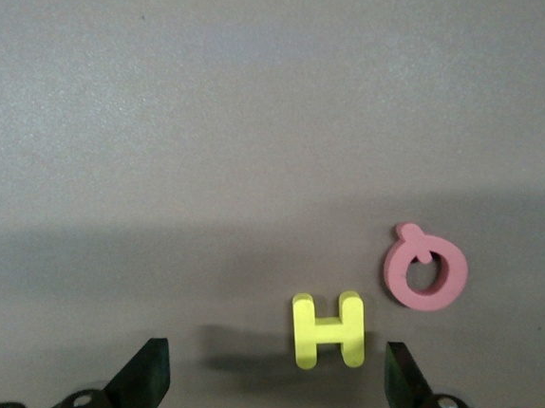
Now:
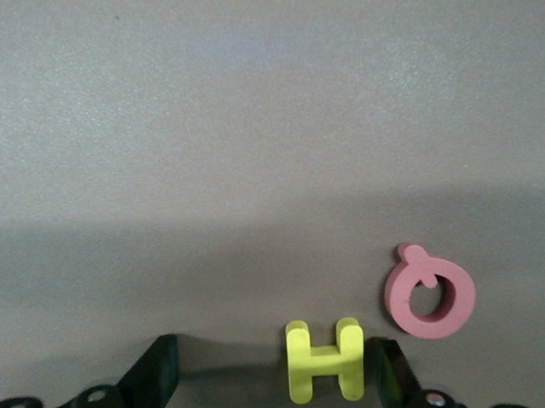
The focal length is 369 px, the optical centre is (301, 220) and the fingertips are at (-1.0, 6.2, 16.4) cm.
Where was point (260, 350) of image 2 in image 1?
[268, 320]
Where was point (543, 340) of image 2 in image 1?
[533, 315]
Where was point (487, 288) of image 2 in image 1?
[480, 265]
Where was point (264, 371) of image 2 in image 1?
[271, 339]
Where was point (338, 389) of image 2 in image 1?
[340, 356]
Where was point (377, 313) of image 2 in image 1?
[377, 287]
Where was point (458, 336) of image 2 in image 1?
[451, 309]
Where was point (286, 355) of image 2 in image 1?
[292, 324]
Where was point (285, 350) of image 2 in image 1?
[292, 319]
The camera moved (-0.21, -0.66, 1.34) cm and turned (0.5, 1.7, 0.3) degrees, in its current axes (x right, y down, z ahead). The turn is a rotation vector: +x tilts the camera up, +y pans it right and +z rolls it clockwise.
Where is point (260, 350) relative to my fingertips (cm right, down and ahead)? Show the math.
Match in image 1: (268, 320)
Lens distortion: small
With the camera's turn undone = (268, 320) rotated by (-0.5, -1.7, -0.3) degrees = (257, 324)
Parallax in y = 324 − 350 = -26 px
Pixels from centre = 324 − 220 = 104 px
Depth = (focal length × move down − pixels from centre × move ahead) / parallax = (369 × (-0.66) − 104 × 1.34) / (-26) = (-243.54 − 139.36) / (-26) = -382.9 / (-26) = 14.7 cm
Right of the camera = (x − centre x) × depth / focal length = (260 − 301) × 14.7 / 369 = -1.6 cm
Down from the camera = (y − centre y) × depth / focal length = (350 − 220) × 14.7 / 369 = 5.2 cm
From the fingertips = (right, down, depth) − fingertips = (-1.6, 5.2, 14.7) − (-1.0, 6.2, 16.4) = (-0.6, -1.0, -1.7) cm
Between the fingers? maybe
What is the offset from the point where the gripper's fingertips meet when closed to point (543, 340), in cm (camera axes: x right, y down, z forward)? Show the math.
Match in image 1: (533, 315)
Lens distortion: small
With the camera's turn undone = (533, 315) rotated by (-0.5, -1.7, -0.3) degrees = (519, 316)
Parallax in x = 519 − 543 = -24 px
Pixels from centre = 519 − 301 = 218 px
Depth = (focal length × move right − pixels from centre × move ahead) / parallax = (369 × (-0.21) − 218 × 1.34) / (-24) = (-77.49 − 292.12) / (-24) = -369.61 / (-24) = 15.4 cm
Right of the camera = (x − centre x) × depth / focal length = (543 − 301) × 15.4 / 369 = 10.1 cm
Down from the camera = (y − centre y) × depth / focal length = (340 − 220) × 15.4 / 369 = 5.0 cm
From the fingertips = (right, down, depth) − fingertips = (10.1, 5.0, 15.4) − (-1.0, 6.2, 16.4) = (11.1, -1.2, -1.0) cm
Between the fingers? no
